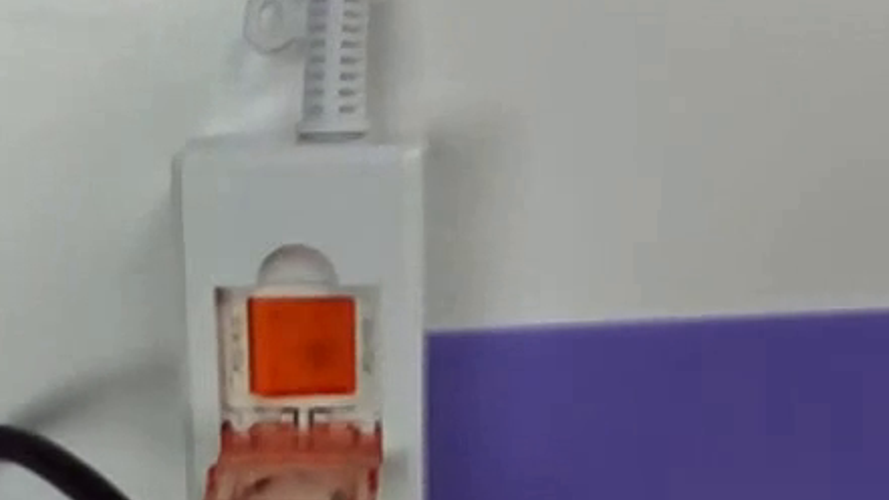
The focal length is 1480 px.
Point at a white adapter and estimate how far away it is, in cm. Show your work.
Position in the image: (299, 212)
Edge pixels: (191, 462), (419, 459)
Size in pixels = sqrt((419 - 191)^2 + (462 - 459)^2) = 228 px
Physical size ≈ 4.5 cm
Depth = focal length * physical size / size in pixels = 1480 * 4.5 / 228 = 29.2 cm
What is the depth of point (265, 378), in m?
0.287
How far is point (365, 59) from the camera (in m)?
0.310
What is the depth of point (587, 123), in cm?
31.0
